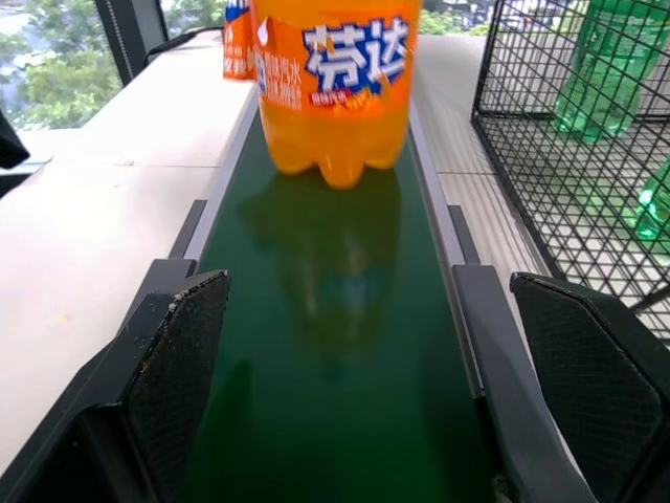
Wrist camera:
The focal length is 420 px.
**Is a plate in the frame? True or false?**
false

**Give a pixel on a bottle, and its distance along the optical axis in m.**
[335, 85], 0.15m

